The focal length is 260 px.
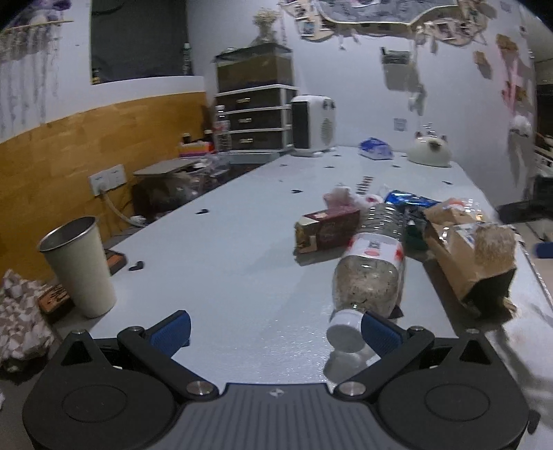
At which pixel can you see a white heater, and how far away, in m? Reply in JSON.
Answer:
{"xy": [313, 125], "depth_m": 0.834}

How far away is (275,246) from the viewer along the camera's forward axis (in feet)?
1.222

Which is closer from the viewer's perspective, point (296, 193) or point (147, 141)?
point (296, 193)

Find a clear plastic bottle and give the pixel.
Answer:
(368, 273)

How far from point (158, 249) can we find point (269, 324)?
0.251 m

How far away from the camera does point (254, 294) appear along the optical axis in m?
0.285

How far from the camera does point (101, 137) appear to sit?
0.792 meters

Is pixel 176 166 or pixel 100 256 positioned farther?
pixel 176 166

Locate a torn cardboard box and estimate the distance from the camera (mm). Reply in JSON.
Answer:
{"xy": [470, 260], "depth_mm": 190}

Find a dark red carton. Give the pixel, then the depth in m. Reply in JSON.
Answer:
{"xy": [327, 230], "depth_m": 0.333}

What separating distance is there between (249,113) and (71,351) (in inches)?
43.82

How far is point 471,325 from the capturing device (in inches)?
8.05

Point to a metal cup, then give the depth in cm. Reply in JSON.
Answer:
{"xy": [80, 267], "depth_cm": 22.0}

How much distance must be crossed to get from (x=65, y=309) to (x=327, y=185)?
23.29 inches

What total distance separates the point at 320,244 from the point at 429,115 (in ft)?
3.170

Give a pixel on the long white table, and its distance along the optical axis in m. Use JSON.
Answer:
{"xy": [242, 249], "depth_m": 0.371}

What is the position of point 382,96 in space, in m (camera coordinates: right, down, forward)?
(0.463, -0.676, 0.901)

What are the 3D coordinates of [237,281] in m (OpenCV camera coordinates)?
(-0.046, 0.034, 0.308)

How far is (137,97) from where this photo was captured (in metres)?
0.888

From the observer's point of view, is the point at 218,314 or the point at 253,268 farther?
the point at 253,268

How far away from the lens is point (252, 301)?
0.276 meters

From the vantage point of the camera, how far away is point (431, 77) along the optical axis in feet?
2.432

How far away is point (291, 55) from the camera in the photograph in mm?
951
